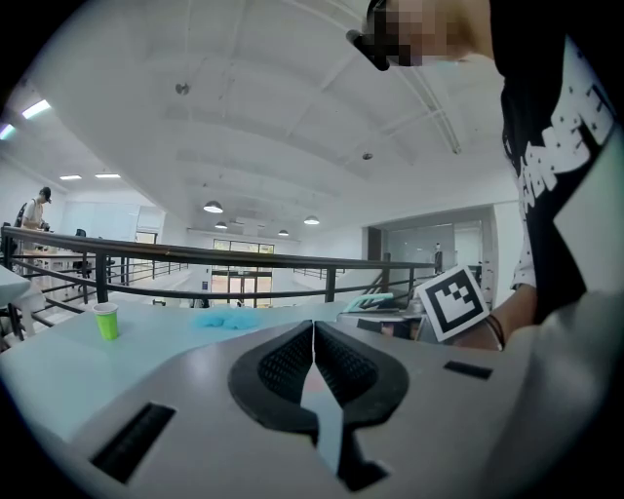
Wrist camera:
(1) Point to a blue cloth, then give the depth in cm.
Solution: 226,321, 44 centimetres
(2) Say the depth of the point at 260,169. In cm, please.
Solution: About 419 centimetres
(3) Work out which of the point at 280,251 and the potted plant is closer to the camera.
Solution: No potted plant visible
